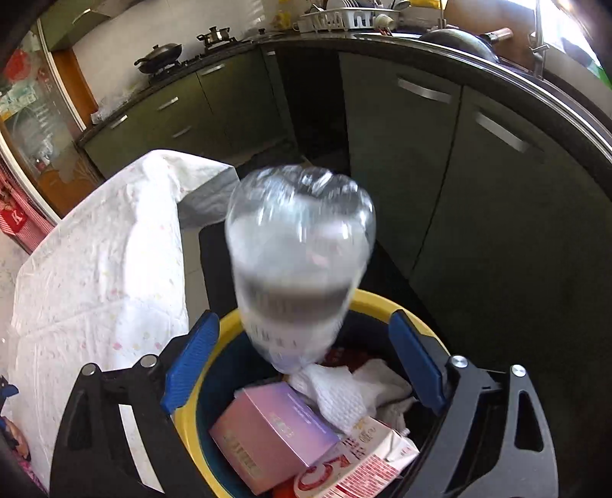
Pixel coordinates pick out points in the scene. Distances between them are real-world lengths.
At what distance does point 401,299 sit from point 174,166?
2.558 feet

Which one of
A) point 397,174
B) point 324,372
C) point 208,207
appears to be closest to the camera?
point 324,372

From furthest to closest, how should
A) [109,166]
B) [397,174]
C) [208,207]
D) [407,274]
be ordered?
[109,166] → [407,274] → [397,174] → [208,207]

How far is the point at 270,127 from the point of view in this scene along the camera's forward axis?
4.645 feet

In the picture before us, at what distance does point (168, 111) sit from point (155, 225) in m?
1.303

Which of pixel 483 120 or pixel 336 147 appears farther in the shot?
pixel 336 147

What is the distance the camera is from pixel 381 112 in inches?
18.75

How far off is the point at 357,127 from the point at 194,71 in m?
1.067

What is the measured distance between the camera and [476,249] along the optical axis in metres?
0.384

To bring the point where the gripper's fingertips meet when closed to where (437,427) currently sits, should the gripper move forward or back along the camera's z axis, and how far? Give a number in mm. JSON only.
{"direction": "back", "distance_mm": 87}

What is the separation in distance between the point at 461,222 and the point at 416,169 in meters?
0.161

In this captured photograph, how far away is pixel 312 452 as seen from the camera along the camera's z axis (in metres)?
0.118

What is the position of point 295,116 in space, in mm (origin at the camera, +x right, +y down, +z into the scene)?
(-40, -706, 1089)

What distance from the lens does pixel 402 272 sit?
0.792 metres

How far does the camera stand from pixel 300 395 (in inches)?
6.48

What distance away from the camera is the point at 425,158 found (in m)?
0.421

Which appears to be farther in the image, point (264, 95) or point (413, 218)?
point (264, 95)

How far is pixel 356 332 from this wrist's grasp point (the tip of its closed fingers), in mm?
93

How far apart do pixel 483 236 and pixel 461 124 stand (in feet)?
0.692

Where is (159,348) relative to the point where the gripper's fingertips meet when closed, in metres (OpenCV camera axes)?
(-0.135, 0.053, 0.046)

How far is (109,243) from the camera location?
8.56 inches

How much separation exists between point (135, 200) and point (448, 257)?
24.57 inches

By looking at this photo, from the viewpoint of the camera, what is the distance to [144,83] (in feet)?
3.494

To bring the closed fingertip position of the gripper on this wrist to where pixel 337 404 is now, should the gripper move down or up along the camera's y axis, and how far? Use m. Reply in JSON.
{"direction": "down", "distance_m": 0.082}

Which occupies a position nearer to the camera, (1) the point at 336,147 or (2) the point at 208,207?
(2) the point at 208,207

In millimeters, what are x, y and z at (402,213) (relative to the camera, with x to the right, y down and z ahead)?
(284, -108, 630)

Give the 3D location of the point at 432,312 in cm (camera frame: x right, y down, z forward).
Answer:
(42.2, 19.8, 66.8)
